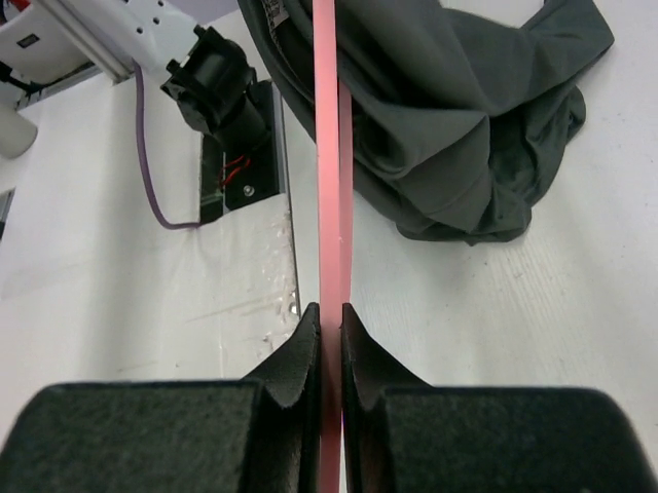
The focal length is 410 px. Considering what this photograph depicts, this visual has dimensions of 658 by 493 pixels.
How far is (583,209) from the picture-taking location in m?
0.363

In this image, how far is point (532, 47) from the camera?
0.356m

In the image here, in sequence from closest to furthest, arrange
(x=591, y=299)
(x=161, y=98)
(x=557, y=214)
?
(x=591, y=299), (x=557, y=214), (x=161, y=98)

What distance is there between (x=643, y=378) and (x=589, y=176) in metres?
0.181

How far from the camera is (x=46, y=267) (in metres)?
0.581

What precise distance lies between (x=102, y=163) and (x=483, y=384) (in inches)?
24.77

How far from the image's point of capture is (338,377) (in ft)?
0.371

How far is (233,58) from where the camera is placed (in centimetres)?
41.7

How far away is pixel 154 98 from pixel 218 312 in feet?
1.368

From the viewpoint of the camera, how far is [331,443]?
11.0 centimetres

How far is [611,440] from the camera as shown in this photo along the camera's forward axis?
0.032m

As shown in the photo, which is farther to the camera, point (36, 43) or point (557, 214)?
point (36, 43)

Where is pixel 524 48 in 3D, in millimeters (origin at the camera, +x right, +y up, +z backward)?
(164, 178, -349)

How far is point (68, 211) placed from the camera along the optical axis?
617mm

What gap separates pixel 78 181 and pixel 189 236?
27.7 centimetres

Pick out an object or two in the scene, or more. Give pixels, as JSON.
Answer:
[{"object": "hanger bar", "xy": [329, 185]}, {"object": "shirt", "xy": [452, 123]}]

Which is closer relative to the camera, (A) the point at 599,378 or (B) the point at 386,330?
(A) the point at 599,378

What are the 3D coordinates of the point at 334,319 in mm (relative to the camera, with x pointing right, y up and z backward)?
(-1, -20, -119)
